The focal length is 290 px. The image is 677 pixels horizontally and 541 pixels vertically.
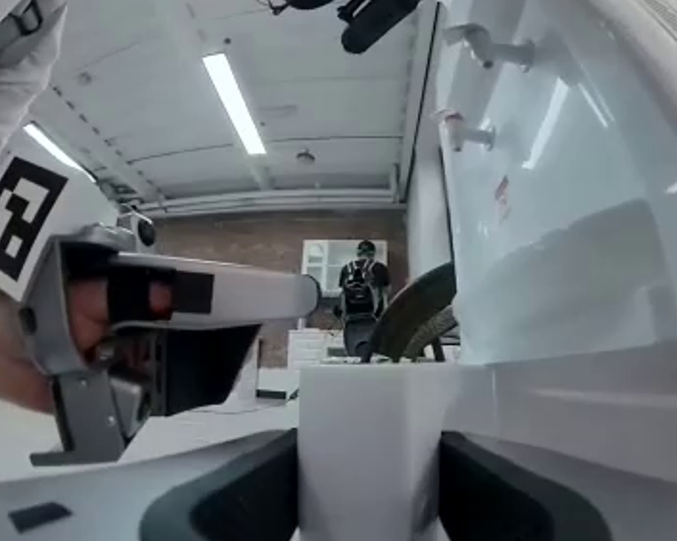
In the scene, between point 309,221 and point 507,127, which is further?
point 309,221

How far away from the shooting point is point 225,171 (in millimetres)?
3813

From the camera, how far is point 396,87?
2.462m

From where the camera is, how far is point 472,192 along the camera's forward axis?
33.7 cm

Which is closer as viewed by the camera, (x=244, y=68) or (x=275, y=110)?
(x=244, y=68)

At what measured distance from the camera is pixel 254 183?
13.292ft

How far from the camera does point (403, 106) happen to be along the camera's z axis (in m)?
2.662

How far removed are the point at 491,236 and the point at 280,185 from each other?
405.5cm

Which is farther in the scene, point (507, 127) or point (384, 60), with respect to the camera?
point (384, 60)

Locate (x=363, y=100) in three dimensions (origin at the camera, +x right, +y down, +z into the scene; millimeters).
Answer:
(210, -1661, 2651)

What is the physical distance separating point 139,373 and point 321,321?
331.8 cm

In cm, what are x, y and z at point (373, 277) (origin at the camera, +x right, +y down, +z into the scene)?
(29.7, 5.6, 249.4)

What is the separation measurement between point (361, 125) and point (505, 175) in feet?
10.029

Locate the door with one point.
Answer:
(361, 388)

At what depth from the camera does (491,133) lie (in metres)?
0.295

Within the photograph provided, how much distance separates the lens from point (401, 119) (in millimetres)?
2831

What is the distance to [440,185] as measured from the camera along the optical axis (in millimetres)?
2649

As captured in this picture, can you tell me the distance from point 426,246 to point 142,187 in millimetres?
4018
